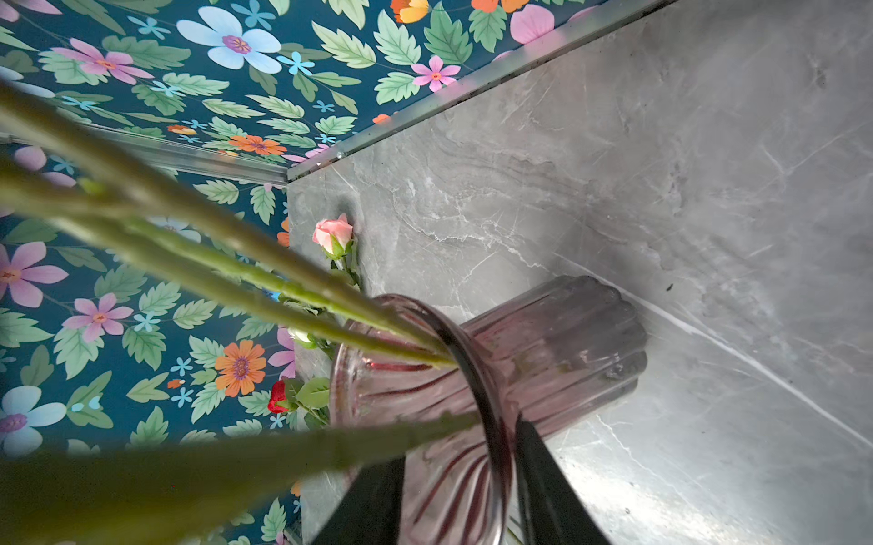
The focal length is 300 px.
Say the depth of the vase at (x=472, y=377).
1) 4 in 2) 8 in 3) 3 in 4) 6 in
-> 1
